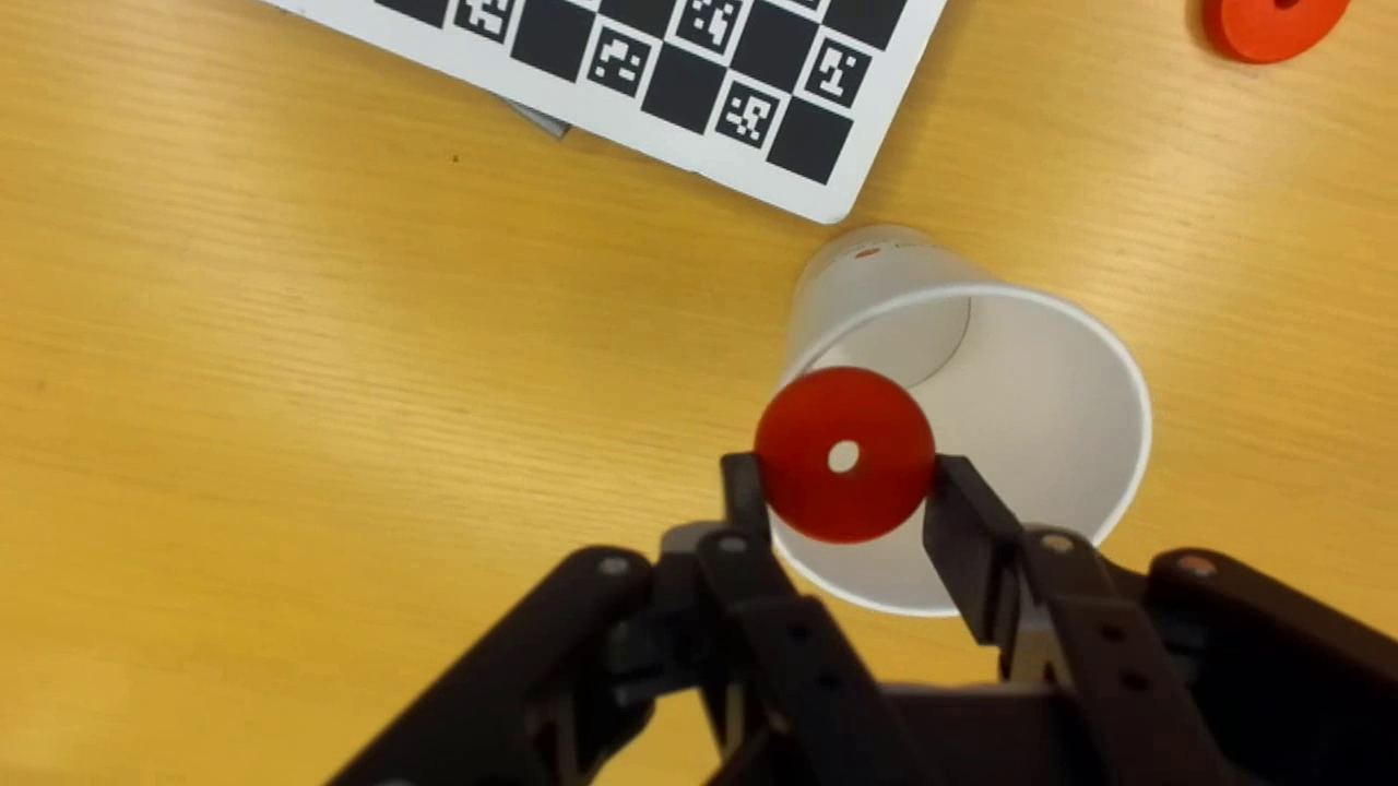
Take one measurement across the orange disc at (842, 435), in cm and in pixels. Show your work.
Actual size ≈ 3.7 cm
Endpoints: (828, 368), (865, 542)
Apparent size = sqrt((865 - 828)^2 + (542 - 368)^2) = 178 px
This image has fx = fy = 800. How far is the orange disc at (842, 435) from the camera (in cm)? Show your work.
Depth = focal length * actual size / apparent size = 800 * 3.7 / 178 = 16.6 cm
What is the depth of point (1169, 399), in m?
0.29
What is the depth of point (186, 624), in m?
0.36
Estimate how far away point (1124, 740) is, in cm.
7.8
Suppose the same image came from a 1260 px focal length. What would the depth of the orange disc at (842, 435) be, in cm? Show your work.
Depth = focal length * actual size / apparent size = 1260 * 3.7 / 178 = 26.2 cm
